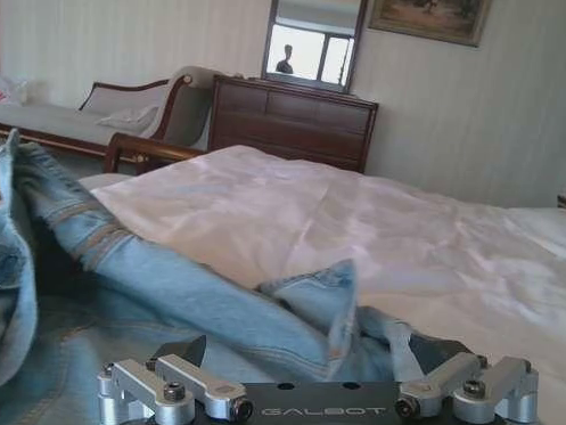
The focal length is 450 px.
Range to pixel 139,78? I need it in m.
Roughly 3.82 m

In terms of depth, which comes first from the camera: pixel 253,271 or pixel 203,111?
Pixel 253,271

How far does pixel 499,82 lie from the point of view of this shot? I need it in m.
Roughly 3.35 m

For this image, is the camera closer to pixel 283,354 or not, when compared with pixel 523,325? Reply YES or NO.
YES

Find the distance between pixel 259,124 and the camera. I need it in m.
Roughly 3.24 m

